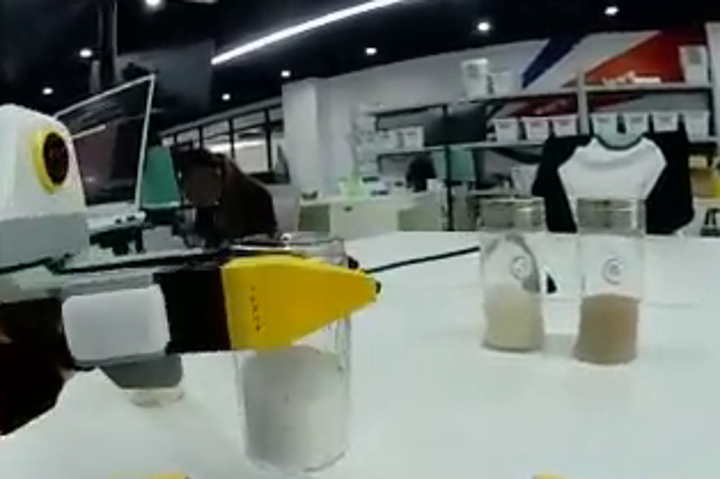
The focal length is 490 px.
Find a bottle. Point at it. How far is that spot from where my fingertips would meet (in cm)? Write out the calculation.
Where the fingertips would meet: pixel (400, 465), depth: about 12.8 cm
Bottle: pixel (514, 216), depth: about 35.7 cm
Forward = object depth - fingertip depth = 35.7 - 12.8 = 22.9 cm
Right of the fingertips: about 10.7 cm
Down from the fingertips: about -9.5 cm
Total distance = sqrt(forward^2 + right^2 + down^2) = sqrt(22.9^2 + 10.7^2 + (-9.5)^2) = 27.0 cm
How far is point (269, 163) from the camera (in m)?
5.680
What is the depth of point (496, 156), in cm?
538.8
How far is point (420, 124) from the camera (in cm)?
553.0
